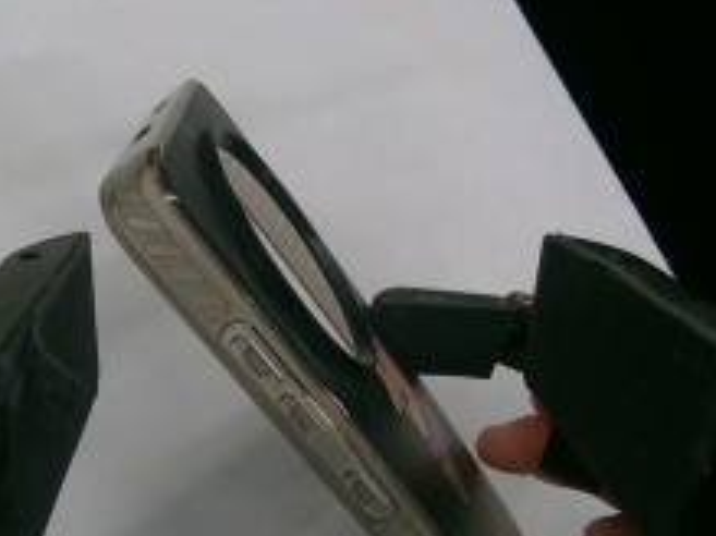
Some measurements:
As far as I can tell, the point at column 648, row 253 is 0.472 metres from the camera.
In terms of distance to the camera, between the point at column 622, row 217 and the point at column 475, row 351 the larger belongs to the point at column 622, row 217.
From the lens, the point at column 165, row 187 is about 0.099 metres away.
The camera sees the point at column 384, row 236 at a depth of 0.312 metres.
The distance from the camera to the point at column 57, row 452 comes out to 0.082 metres.
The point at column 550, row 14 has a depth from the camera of 0.780 metres.
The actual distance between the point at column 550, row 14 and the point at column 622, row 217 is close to 0.395 metres.
